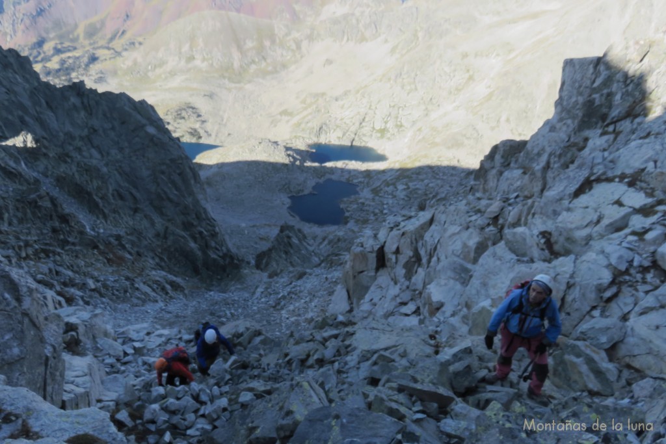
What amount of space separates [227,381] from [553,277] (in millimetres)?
9408

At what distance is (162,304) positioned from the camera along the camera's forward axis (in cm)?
2511

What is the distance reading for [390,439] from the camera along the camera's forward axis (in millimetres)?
6344

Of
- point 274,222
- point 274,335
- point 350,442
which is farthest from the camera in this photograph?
point 274,222

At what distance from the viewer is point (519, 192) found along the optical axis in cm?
1875

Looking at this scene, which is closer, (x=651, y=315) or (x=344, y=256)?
(x=651, y=315)

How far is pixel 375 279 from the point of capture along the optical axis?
902 inches

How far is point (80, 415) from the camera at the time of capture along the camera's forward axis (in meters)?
6.09

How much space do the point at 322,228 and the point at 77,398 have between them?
6190cm

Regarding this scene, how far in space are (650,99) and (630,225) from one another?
6959mm

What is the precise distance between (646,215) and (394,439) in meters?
9.83

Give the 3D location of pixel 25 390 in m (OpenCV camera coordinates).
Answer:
(-4.35, 2.39, 6.31)

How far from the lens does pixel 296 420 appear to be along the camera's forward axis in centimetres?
732

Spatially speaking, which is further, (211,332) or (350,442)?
(211,332)

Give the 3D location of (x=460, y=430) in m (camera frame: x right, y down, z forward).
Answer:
(2.04, 3.35, 7.14)

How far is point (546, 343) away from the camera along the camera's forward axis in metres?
8.71

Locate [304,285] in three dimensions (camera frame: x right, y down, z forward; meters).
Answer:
(-1.96, 4.42, 30.84)

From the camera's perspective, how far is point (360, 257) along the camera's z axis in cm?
2358

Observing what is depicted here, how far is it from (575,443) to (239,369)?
390 inches

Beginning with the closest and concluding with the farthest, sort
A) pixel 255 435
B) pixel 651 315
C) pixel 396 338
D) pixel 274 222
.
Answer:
pixel 255 435 < pixel 651 315 < pixel 396 338 < pixel 274 222

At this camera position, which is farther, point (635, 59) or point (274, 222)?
point (274, 222)

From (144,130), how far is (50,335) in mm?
34299

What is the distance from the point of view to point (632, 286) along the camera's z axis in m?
10.4
